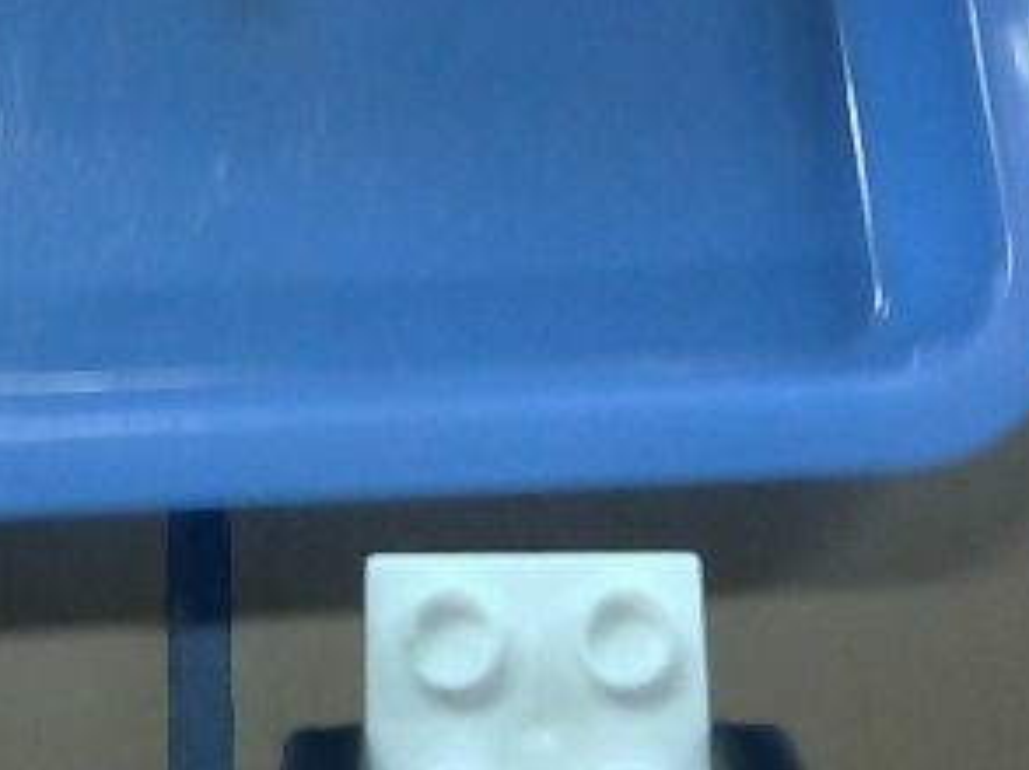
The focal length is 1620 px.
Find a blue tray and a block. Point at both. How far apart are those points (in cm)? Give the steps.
Blue tray: pixel (428, 33), depth: about 29.8 cm
Block: pixel (537, 722), depth: about 15.1 cm
Gap in the image plane: about 8.3 cm
Depth gap = 29.8 - 15.1 = 14.7 cm
Straight-line distance = sqrt(gap in the image plane^2 + depth gap^2) = sqrt(8.3^2 + 14.7^2) = 16.9 cm
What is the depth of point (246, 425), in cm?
23.9
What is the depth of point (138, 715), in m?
0.258
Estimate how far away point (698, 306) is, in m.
0.285
